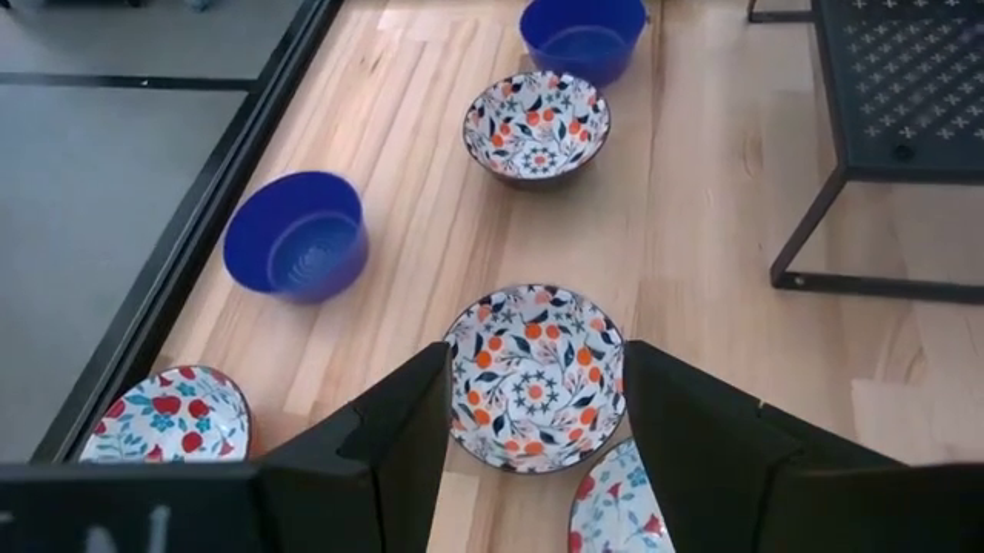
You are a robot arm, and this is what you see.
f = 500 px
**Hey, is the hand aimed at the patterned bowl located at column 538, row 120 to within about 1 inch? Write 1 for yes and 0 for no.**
0

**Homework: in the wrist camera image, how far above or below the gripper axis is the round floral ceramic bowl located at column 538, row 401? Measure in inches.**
down 5.5 inches

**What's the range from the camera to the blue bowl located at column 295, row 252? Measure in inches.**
17.7 inches

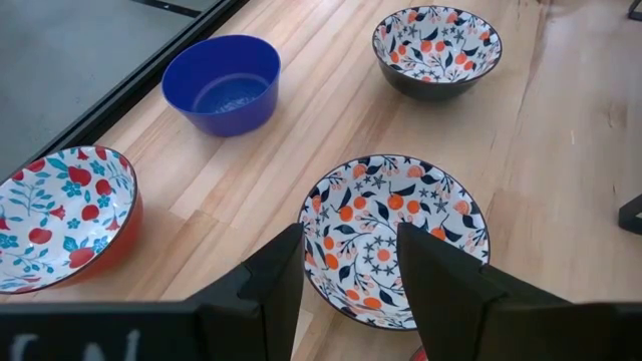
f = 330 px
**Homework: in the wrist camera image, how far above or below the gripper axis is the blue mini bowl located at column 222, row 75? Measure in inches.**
up 1.8 inches

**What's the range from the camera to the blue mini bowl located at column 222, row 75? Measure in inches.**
14.7 inches

